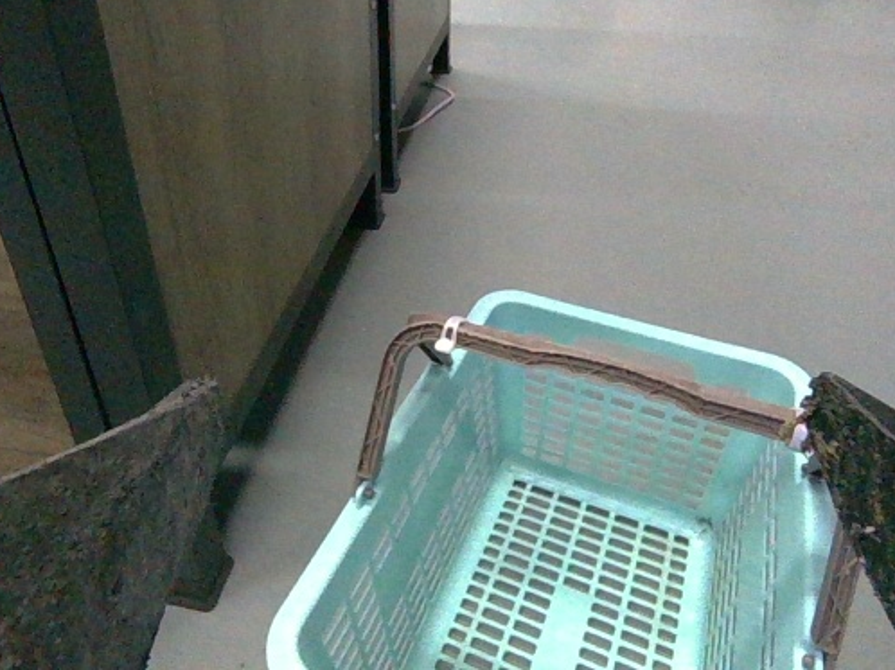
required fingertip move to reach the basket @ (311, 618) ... left: 7.7 centimeters / down: 30.4 centimeters / forward: 15.8 centimeters
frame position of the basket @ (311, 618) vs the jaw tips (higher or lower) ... lower
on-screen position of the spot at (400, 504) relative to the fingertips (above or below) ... below
